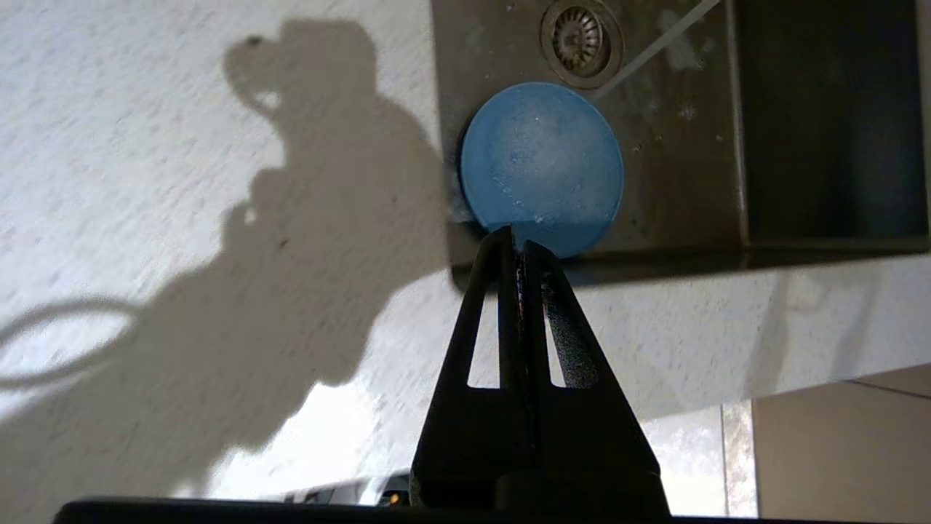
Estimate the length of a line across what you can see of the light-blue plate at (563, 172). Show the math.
Real size ≈ 20.0 cm
Opposite edges: (461, 142), (622, 190)
Size in the image = √((622 - 461)² + (190 - 142)²) = 168 px
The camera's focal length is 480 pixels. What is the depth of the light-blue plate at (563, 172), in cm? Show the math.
Depth = focal length · real size / size in the image = 480 · 20.0 / 168 = 57.1 cm
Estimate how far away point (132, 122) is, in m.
0.240
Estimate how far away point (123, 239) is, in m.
0.238
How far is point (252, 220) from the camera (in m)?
0.258
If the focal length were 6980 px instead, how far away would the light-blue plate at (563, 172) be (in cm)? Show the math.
Depth = focal length · real size / size in the image = 6980 · 20.0 / 168 = 831.0 cm
